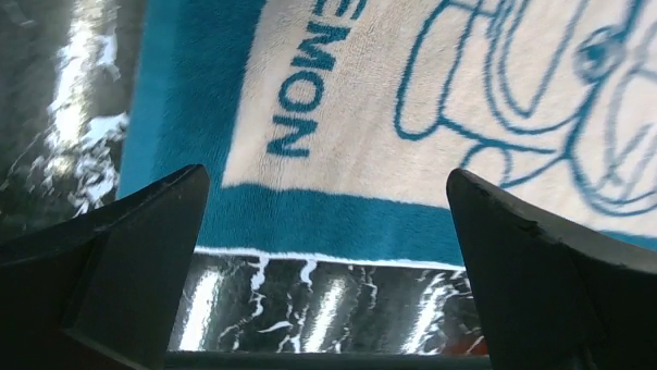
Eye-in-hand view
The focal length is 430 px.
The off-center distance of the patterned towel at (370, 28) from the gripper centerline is 2 cm right.
